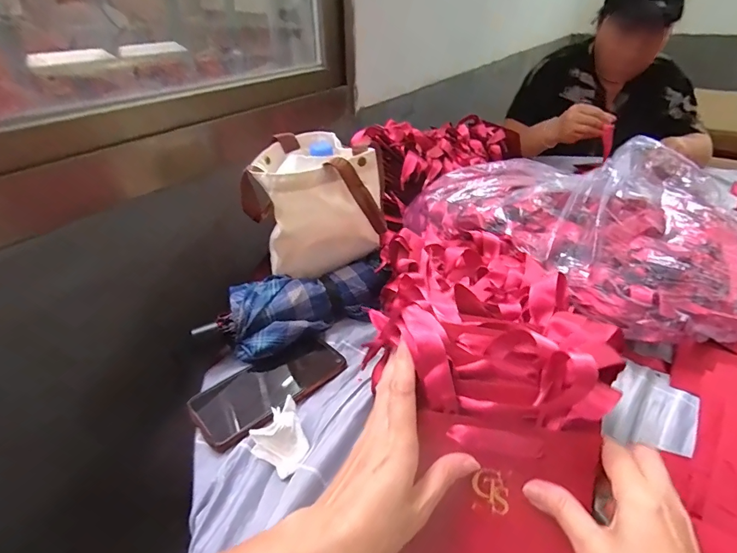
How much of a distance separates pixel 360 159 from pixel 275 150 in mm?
152

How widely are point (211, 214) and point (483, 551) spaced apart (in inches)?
21.73

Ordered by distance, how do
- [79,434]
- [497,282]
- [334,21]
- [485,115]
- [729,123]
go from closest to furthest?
[497,282] < [79,434] < [334,21] < [485,115] < [729,123]

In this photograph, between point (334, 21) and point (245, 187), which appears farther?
point (334, 21)

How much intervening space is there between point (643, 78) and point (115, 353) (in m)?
1.367

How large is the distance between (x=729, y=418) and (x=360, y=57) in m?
0.883

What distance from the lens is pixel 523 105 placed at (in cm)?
114.5

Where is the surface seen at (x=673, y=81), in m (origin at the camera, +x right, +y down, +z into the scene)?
(0.795, -0.510, 1.047)

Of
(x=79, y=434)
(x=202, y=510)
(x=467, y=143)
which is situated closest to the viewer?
(x=202, y=510)

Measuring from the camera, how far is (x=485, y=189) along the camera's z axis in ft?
1.881

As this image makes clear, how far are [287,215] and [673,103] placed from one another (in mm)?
1149

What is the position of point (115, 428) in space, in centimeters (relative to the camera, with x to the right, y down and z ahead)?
(-40.9, 24.5, 64.7)

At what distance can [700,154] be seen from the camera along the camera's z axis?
1030mm

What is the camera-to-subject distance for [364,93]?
95.8 centimetres

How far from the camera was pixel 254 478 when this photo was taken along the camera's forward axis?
14.11 inches

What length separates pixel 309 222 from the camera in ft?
1.564

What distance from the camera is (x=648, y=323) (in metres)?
0.439

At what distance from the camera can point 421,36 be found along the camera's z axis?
1012 mm

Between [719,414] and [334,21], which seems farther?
[334,21]

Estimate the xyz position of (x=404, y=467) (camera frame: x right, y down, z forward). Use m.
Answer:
(0.023, 0.123, 0.259)

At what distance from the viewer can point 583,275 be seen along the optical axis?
1.490 feet

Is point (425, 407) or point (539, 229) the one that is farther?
point (539, 229)

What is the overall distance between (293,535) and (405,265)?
1.033ft
